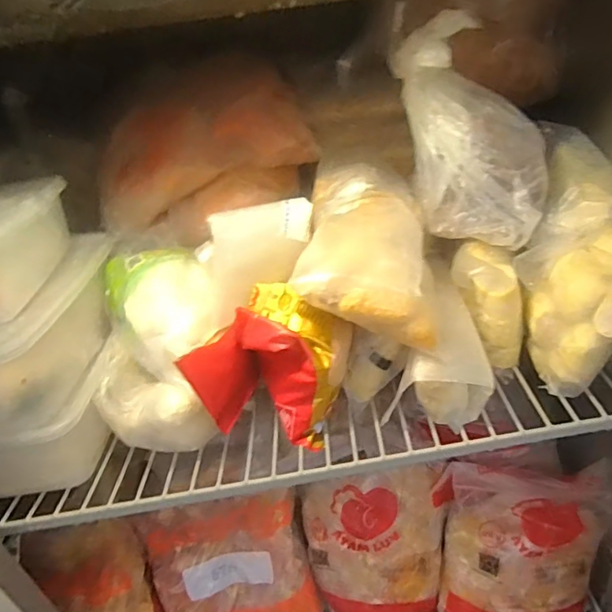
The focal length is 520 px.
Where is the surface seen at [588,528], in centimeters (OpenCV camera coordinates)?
(27.7, 21.9, 46.7)

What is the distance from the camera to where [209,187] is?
0.489 meters

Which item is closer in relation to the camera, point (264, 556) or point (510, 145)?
point (510, 145)

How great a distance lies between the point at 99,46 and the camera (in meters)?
0.773

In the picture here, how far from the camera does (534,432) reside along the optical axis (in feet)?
1.152

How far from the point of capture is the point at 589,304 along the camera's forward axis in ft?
1.141

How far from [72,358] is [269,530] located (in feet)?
0.860

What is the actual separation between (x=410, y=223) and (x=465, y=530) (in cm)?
31.1

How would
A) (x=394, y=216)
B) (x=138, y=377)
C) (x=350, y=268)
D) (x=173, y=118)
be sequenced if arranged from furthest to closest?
(x=173, y=118)
(x=138, y=377)
(x=394, y=216)
(x=350, y=268)

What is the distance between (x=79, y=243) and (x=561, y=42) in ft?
1.470

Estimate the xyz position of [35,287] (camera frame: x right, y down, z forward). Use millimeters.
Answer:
(-190, -10, 393)

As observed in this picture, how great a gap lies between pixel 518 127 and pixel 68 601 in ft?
1.922

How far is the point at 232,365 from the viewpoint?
381mm

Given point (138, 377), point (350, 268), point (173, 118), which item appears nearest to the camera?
point (350, 268)

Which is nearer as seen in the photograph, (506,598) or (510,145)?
(510,145)

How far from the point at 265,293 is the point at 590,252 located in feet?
0.756

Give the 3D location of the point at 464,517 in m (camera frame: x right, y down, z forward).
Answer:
(0.157, 0.211, 0.483)

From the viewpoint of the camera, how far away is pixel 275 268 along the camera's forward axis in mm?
393

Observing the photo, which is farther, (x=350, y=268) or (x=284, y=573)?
(x=284, y=573)

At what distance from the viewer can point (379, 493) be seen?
1.666 ft

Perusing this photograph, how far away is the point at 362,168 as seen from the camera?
17.66 inches

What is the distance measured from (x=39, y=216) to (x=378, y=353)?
265mm

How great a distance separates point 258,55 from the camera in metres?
0.582
